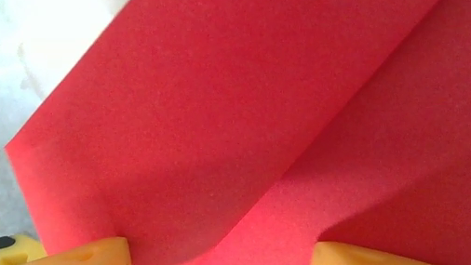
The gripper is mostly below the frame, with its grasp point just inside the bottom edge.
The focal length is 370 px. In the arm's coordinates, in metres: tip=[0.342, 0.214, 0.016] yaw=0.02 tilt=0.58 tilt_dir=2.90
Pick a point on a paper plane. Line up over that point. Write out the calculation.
Paper plane: at (299, 57)
Spot straight below the gripper: (238, 242)
Offset right in the image ≈ 0.015 m
Offset up in the image ≈ 0.051 m
Image right, in the arm's axes = (cos(yaw), sin(yaw)) = (cos(0.02), sin(0.02)) = (1.000, 0.020)
Image up, in the arm's axes = (-sin(yaw), cos(yaw)) = (-0.020, 1.000)
Move = offset right · image right + offset up · image up = 0.015 · (1.000, 0.020) + 0.051 · (-0.020, 1.000) = (0.014, 0.051) m
Goal = tip + move = (0.342, 0.214) + (0.014, 0.051) = (0.356, 0.265) m
Distance to move = √(0.014² + 0.051²) = 0.053 m
Lined up already (within 0.02 m)? 0.053 ≥ 0.02, so no
